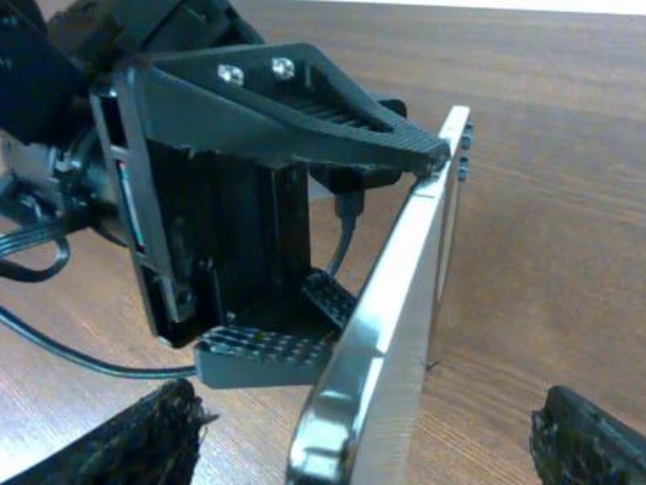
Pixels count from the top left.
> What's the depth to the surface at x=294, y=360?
6.3 in
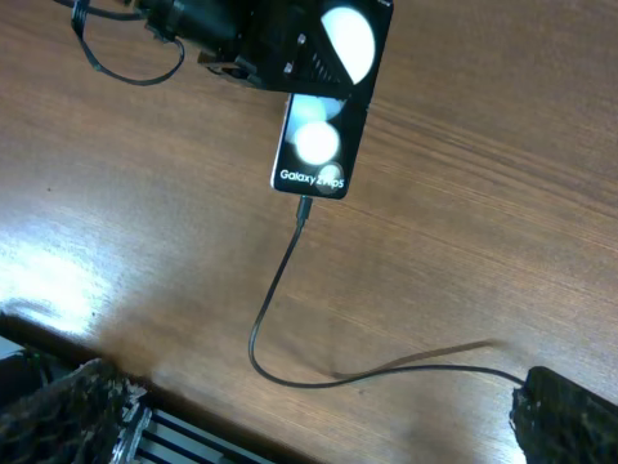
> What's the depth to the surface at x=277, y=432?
16.5 in
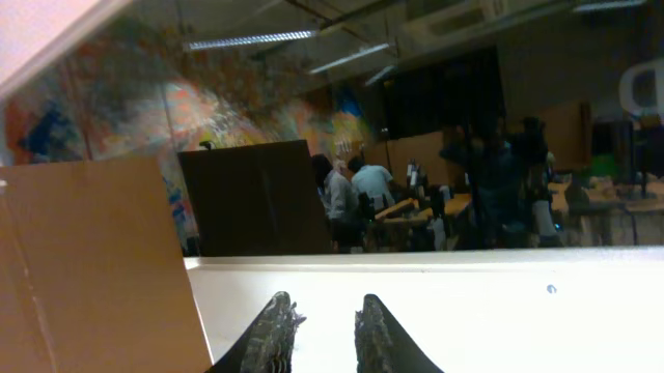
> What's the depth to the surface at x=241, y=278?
40.5 in
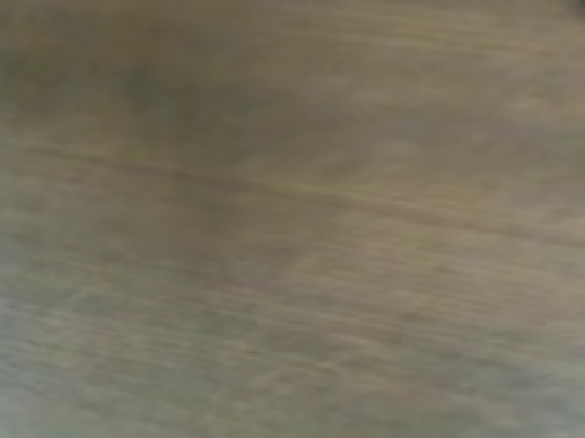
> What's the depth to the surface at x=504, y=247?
7.6 in
